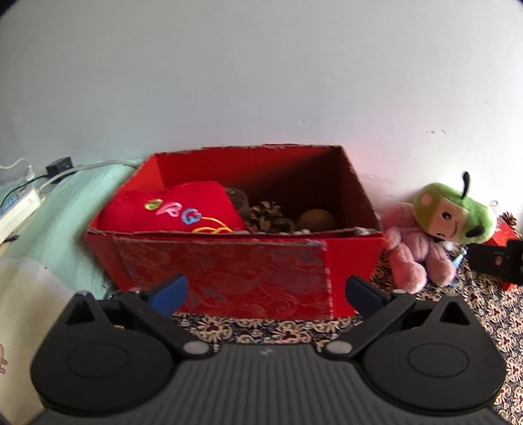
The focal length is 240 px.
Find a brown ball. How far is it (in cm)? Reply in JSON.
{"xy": [315, 220], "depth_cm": 32.3}
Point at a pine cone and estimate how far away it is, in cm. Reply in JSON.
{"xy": [265, 214], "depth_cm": 30.6}
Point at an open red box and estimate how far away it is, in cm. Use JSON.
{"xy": [355, 258], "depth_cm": 20.0}
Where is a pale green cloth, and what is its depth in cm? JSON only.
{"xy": [65, 209], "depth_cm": 24.4}
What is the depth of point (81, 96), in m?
0.29
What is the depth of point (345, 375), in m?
0.05
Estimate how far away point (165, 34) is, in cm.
24.3
